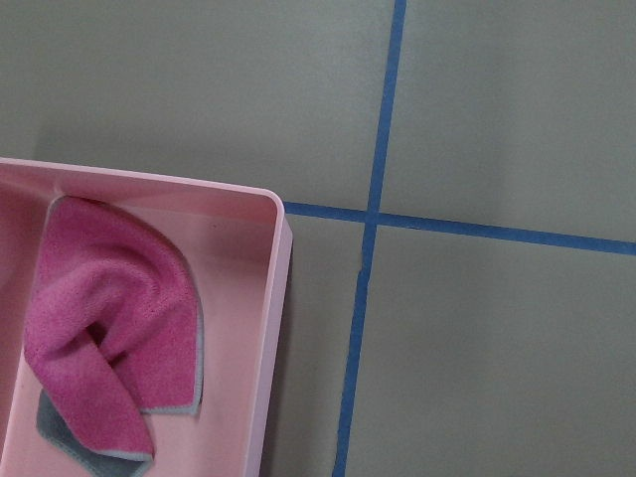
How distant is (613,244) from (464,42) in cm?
21.0

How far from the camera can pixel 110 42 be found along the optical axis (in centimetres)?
42.8

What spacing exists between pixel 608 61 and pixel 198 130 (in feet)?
1.17

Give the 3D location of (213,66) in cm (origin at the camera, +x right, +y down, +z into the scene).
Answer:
(-9.6, -15.5, 41.7)

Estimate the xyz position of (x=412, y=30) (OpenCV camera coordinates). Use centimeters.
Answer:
(8.2, -18.2, 40.3)

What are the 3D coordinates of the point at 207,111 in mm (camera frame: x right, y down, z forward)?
(-101, -112, 413)

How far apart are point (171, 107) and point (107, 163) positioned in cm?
7.7

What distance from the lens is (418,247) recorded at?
0.38 metres

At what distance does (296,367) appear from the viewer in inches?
15.05

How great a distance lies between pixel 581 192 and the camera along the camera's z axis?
0.38m

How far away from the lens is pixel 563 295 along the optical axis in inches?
14.56

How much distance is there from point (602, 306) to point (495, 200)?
11.9 cm

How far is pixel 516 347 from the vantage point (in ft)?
1.21

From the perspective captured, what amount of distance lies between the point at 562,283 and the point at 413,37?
0.799ft

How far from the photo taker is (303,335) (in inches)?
15.14

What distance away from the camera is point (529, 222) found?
37.8 centimetres

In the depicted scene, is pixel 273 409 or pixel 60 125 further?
pixel 60 125

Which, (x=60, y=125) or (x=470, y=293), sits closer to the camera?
(x=470, y=293)

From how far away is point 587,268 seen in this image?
370 millimetres

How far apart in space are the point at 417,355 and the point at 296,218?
0.15 meters

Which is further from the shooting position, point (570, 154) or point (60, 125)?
point (60, 125)
